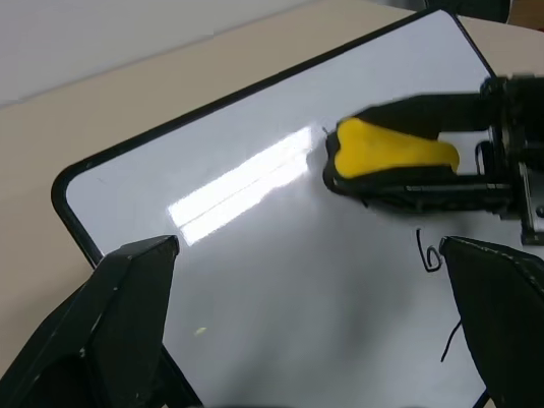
more distant of point (358, 305) / point (455, 251)	Point (358, 305)
distance camera to point (494, 387)	7.9cm
distance camera to point (303, 248)	17.6cm
